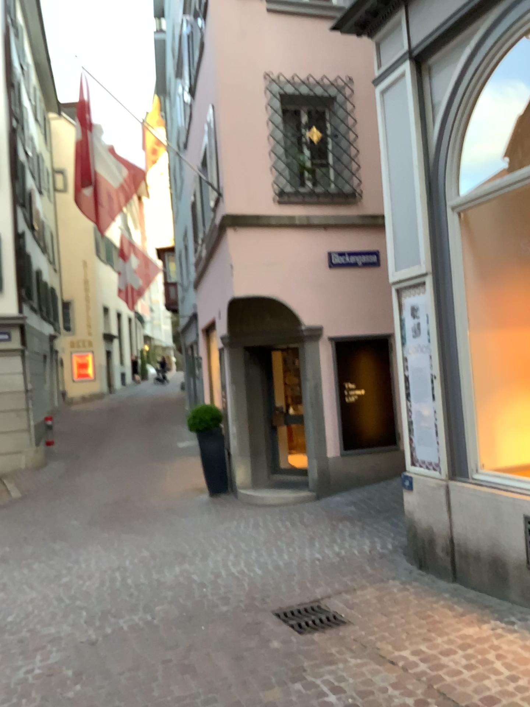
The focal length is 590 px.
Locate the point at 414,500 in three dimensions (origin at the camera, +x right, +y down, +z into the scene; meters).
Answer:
(1.21, 1.24, 4.75)

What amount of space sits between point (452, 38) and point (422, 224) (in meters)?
1.35

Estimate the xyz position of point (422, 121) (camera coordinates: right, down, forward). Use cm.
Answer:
(131, -185, 488)

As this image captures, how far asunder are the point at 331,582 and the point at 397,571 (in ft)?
1.86

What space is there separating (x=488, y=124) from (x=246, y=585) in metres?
4.08

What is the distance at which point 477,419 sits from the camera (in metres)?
4.51

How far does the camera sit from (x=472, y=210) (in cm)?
462

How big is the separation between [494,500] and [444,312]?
1.42 meters

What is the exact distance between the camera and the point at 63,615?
457 centimetres

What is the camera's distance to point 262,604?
14.4 ft

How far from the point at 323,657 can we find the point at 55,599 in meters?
2.58

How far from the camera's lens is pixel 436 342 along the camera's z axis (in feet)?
15.2

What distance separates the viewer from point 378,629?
3.80m

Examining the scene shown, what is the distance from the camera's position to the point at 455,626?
3.71m

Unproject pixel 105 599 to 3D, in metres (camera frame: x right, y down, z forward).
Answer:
(-1.29, 2.06, 4.81)

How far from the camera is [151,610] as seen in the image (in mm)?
4469

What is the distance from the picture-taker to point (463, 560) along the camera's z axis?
14.3ft
